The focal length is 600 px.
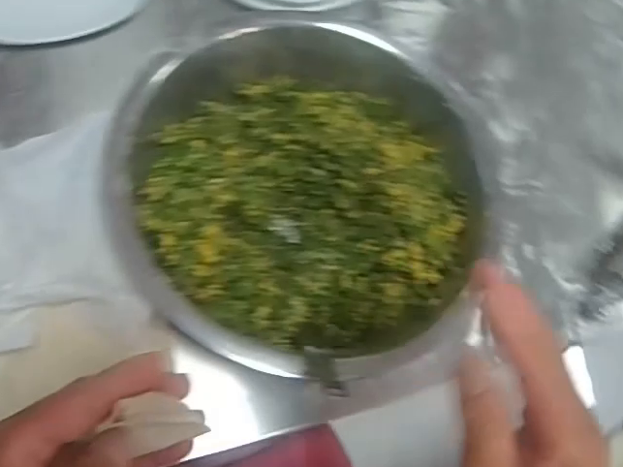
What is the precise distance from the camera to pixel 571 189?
1.912 feet

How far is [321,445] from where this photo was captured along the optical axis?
530 mm

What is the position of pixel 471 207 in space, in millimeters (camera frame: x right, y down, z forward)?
(126, -23, 467)

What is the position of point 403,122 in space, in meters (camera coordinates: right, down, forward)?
(0.077, -0.097, 0.504)

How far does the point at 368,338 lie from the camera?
42.2 cm

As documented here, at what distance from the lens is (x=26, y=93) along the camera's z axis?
46.4cm

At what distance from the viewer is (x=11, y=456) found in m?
0.200

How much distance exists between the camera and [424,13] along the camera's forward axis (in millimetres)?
623

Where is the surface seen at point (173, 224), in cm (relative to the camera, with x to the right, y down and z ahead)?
(-9.2, -0.8, 39.6)

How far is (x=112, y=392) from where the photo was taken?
9.47 inches

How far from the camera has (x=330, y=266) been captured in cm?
43.8

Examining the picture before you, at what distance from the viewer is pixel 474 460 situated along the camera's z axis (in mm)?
236
